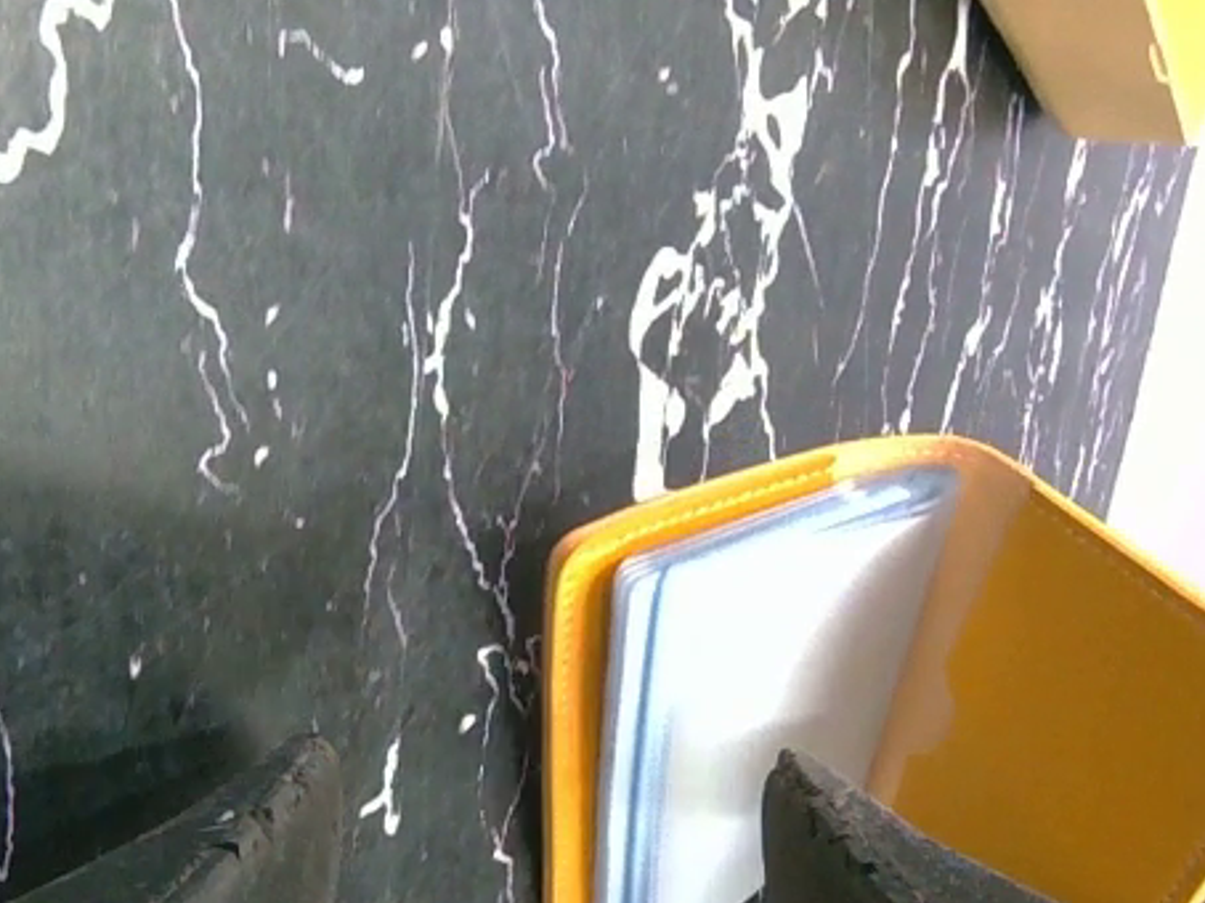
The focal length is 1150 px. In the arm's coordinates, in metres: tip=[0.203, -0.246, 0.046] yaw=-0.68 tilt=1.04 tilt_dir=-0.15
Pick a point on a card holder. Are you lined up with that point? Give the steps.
Card holder: pixel (1086, 731)
Spot straight below the gripper: (358, 693)
Gap right in the image ≈ 0.077 m
Gap up in the image ≈ -0.015 m
Image right, in the arm's axes = (cos(yaw), sin(yaw)) = (cos(-0.68), sin(-0.68)) = (0.778, -0.629)
Image up, in the arm's axes = (-sin(yaw), cos(yaw)) = (0.629, 0.778)
Move = gap right · image right + gap up · image up = 0.077 · (0.778, -0.629) + (-0.015) · (0.629, 0.778) = (0.050, -0.060) m
Target = tip + move = (0.203, -0.246) + (0.050, -0.060) = (0.253, -0.306) m
Length of the move = √(0.050² + (-0.060)²) = 0.078 m
Lined up (within 0.02 m)? 0.078 ≥ 0.02, so no
